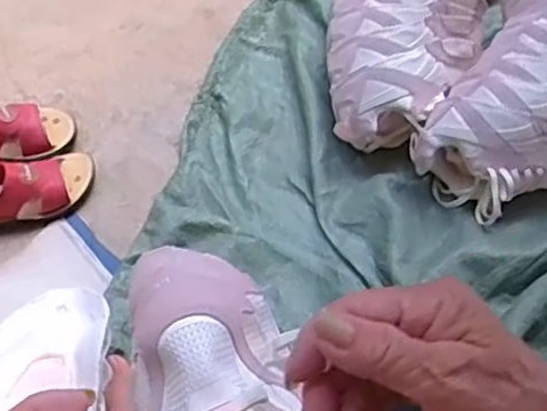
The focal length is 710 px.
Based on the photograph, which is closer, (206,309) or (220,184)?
(206,309)

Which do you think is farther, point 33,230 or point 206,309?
point 33,230

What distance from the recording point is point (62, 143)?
40.45 inches

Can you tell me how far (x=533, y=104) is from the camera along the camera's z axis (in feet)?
3.05

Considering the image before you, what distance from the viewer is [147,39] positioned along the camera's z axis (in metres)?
1.18

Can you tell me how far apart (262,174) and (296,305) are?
0.21 m

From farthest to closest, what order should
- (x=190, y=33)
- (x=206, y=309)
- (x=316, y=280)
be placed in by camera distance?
1. (x=190, y=33)
2. (x=316, y=280)
3. (x=206, y=309)

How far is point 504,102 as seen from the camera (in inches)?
36.53

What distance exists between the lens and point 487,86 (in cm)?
94.5

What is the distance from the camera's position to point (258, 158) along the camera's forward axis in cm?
102.1

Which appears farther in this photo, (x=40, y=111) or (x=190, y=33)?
(x=190, y=33)

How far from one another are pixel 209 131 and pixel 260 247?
21.4 centimetres

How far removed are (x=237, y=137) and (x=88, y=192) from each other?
0.23m

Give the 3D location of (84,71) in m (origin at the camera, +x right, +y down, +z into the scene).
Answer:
(-0.295, -0.206, 1.135)

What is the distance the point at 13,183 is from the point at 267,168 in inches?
13.59

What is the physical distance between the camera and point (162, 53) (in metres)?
1.16

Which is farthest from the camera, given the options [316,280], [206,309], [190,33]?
[190,33]

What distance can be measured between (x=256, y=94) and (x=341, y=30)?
0.16 m

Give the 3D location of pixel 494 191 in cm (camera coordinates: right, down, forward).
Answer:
(28.7, -1.7, 92.7)

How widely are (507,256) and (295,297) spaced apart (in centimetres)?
28.0

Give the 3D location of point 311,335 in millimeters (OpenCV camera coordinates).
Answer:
(15, 51, 275)

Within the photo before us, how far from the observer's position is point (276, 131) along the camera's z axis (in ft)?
3.48

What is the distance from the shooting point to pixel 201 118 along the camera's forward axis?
1067 millimetres
